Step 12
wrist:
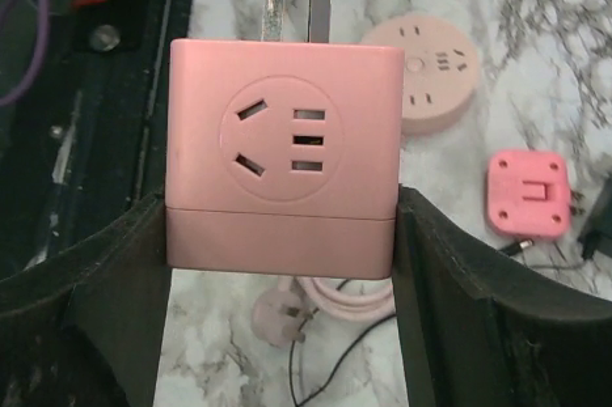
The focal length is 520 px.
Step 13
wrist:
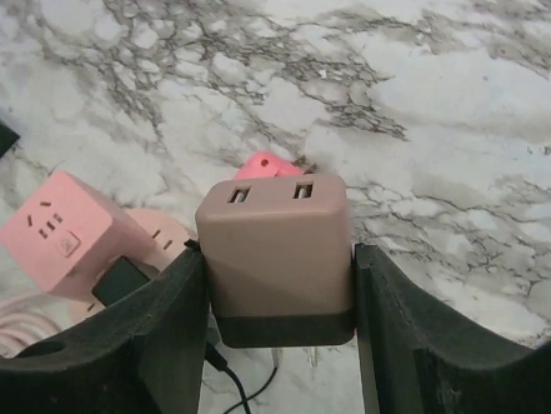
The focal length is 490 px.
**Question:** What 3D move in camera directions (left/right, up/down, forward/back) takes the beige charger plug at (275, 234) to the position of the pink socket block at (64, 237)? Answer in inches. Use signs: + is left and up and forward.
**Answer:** 5.5, -0.6, 6.6

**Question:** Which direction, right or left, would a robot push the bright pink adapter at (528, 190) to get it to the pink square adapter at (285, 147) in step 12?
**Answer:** left

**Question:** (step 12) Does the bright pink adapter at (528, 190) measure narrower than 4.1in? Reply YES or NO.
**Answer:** YES

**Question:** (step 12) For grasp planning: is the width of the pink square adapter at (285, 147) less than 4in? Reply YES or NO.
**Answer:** YES

